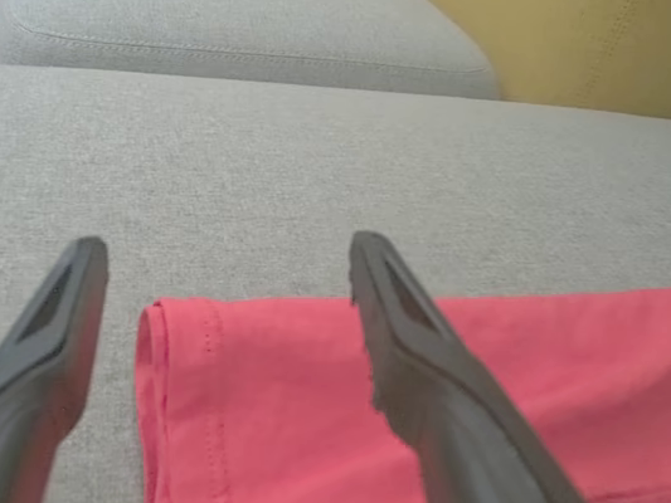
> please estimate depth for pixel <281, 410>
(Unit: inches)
7.8
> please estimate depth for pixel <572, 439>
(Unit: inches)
8.9
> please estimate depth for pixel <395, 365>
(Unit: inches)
3.4
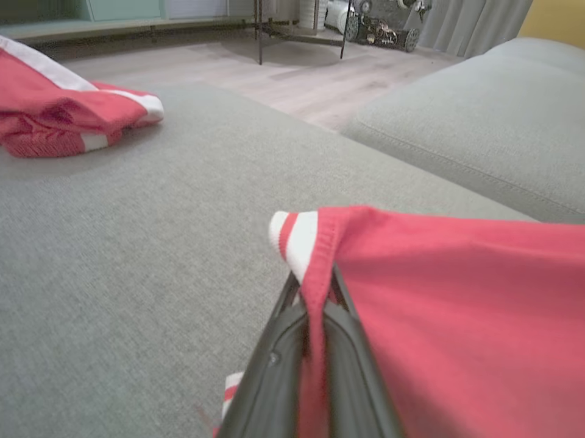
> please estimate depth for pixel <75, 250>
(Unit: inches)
7.4
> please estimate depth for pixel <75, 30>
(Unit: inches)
63.8
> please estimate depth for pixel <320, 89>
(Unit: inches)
67.1
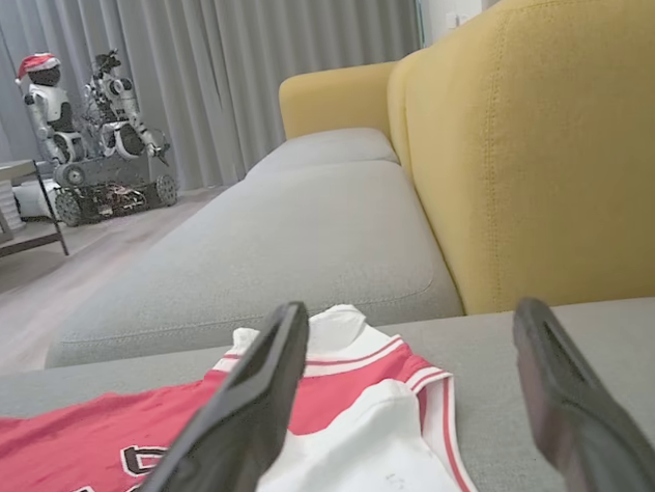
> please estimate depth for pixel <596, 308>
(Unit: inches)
18.2
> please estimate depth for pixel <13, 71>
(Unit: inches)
149.5
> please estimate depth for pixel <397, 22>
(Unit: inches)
138.6
